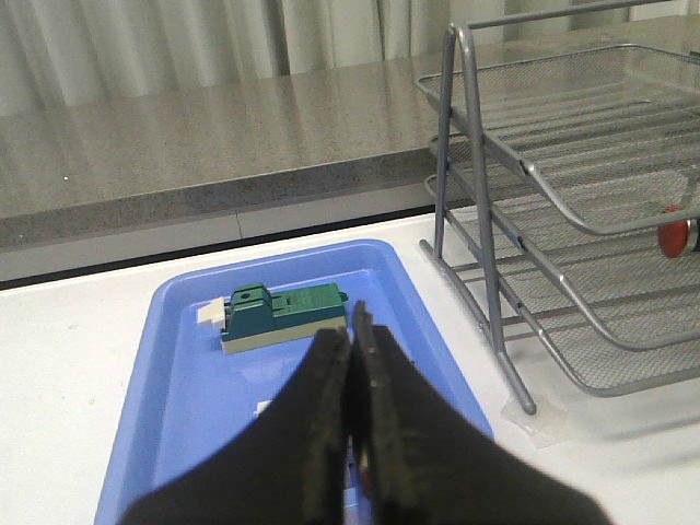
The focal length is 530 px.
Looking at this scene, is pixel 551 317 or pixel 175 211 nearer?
pixel 551 317

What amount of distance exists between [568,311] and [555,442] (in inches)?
5.43

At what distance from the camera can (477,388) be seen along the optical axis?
439 mm

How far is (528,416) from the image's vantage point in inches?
16.04

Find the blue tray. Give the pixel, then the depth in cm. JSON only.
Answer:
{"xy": [185, 405], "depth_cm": 45.8}

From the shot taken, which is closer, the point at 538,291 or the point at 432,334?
the point at 432,334

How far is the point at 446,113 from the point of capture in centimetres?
47.8

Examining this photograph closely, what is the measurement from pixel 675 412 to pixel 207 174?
1.824 feet

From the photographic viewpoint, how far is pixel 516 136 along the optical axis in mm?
507

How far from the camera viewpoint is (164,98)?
1.158 meters

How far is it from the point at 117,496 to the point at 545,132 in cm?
45.6

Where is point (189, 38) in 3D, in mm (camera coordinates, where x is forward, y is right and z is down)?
(1172, -349, -432)

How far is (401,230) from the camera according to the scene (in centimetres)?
69.5

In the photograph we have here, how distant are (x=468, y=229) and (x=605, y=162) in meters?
0.149

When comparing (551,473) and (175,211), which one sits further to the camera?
(175,211)

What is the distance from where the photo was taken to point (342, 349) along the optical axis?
0.344ft

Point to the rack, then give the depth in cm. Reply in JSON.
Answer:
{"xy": [526, 164], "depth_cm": 34.5}

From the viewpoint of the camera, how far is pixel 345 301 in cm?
56.2

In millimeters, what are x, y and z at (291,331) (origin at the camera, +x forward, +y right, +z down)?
(511, -57, 89)
